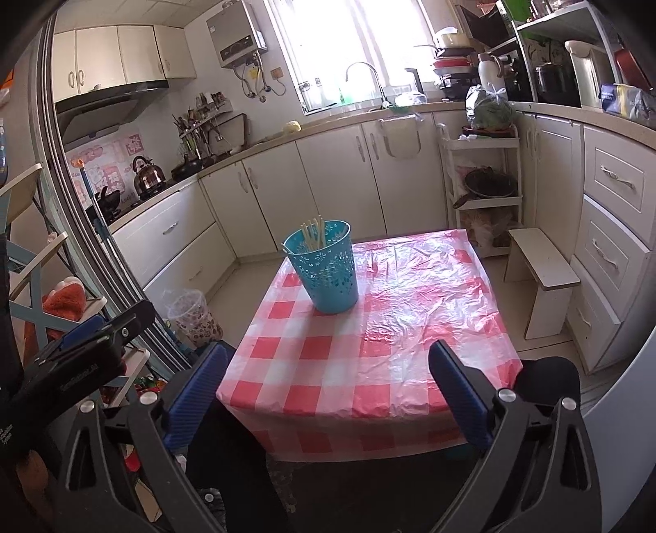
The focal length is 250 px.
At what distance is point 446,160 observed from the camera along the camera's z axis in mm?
1026

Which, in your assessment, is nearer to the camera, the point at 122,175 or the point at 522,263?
the point at 522,263

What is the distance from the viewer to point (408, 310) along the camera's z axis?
1.546ft

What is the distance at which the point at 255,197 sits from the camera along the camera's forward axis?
4.928ft

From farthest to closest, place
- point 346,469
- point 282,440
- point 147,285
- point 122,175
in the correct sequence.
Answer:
point 122,175 → point 147,285 → point 346,469 → point 282,440

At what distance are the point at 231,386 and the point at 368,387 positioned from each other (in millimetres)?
255

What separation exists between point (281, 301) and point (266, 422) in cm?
30.2

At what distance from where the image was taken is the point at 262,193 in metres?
1.476

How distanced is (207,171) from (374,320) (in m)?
1.529

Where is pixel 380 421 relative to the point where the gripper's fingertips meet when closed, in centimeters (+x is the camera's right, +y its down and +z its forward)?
(7.4, 17.3, 18.2)

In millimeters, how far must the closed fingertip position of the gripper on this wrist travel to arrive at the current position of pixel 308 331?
384

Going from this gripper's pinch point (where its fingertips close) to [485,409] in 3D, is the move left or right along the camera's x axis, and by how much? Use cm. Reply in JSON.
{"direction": "right", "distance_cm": 5.3}

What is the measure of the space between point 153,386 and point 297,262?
57.9cm

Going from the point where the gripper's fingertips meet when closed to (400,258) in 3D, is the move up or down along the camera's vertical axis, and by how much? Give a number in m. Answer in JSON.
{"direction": "up", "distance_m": 0.078}

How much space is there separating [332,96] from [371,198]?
934 mm

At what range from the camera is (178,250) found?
133.0 cm

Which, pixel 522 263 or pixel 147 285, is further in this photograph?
pixel 147 285

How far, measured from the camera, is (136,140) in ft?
4.495

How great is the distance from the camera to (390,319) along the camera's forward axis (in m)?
0.468

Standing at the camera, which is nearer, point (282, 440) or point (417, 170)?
point (282, 440)

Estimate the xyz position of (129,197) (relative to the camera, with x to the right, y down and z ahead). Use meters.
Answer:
(-1.492, -0.577, 1.390)

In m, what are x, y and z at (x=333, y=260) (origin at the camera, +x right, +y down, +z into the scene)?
(0.009, -0.025, 0.451)

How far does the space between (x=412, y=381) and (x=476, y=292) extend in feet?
0.764

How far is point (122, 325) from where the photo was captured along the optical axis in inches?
4.56

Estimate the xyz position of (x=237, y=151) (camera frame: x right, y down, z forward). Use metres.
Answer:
(-0.690, -0.936, 1.665)

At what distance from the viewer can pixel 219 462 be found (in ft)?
1.017

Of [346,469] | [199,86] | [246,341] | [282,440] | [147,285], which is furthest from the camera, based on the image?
[199,86]
